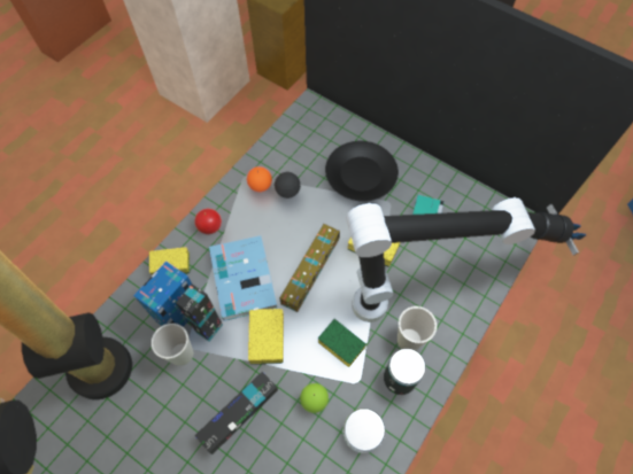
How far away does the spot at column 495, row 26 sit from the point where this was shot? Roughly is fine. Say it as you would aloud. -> One hundred two centimetres
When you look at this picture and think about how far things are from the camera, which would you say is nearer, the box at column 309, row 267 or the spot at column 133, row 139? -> The box at column 309, row 267
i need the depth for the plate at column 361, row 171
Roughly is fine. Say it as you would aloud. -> One hundred thirty-nine centimetres
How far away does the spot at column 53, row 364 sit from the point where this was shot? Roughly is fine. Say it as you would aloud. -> Ninety-four centimetres
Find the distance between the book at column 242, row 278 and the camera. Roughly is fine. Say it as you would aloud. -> One hundred twenty-two centimetres
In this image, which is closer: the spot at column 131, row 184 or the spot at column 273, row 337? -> The spot at column 273, row 337
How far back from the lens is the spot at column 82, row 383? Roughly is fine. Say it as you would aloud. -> One hundred ten centimetres
